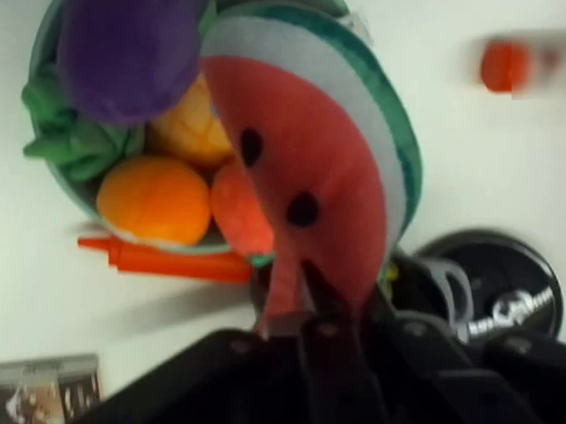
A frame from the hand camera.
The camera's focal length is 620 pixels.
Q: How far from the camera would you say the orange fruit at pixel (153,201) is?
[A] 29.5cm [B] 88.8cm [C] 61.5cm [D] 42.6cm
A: A
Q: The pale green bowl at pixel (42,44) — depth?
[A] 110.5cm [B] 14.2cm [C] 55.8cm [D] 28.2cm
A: D
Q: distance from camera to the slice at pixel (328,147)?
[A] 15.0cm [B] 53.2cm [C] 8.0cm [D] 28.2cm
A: A
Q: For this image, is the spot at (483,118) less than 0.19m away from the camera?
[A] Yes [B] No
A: B
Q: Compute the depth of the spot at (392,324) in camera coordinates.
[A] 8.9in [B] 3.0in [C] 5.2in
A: C
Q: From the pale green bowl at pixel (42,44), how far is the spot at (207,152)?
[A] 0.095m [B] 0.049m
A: A
